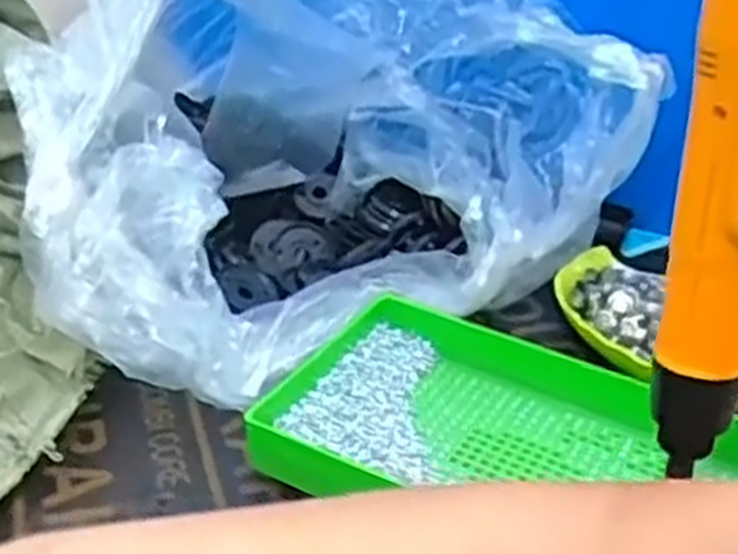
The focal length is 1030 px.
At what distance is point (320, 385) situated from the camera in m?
0.566

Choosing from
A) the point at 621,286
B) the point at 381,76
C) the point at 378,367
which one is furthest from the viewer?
the point at 381,76

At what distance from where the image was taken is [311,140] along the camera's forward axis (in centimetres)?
75.3

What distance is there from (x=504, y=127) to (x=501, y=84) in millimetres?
31

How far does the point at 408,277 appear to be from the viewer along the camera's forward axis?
2.072ft

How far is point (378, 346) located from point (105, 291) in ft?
0.544

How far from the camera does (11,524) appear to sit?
49.5cm

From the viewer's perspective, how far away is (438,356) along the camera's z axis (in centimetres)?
60.0

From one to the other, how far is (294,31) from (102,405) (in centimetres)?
27.9

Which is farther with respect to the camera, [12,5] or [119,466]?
[12,5]

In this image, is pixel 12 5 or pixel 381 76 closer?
pixel 12 5

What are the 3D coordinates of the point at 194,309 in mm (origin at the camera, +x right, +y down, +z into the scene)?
(-93, 17, 541)

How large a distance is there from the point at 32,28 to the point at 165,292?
20.1cm

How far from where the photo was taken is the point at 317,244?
0.693m

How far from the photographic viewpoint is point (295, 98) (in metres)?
0.728

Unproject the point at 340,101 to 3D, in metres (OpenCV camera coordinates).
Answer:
(-0.020, -0.123, 0.721)

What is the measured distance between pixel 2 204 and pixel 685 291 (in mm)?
387

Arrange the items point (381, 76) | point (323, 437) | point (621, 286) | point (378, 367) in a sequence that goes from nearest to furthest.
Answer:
1. point (323, 437)
2. point (378, 367)
3. point (621, 286)
4. point (381, 76)

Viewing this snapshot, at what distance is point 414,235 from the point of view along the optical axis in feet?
2.241

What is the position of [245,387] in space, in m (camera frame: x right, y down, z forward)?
(-0.068, 0.061, 0.566)

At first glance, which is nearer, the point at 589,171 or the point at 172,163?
the point at 172,163

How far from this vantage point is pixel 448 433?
550mm

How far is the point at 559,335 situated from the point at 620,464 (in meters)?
0.136
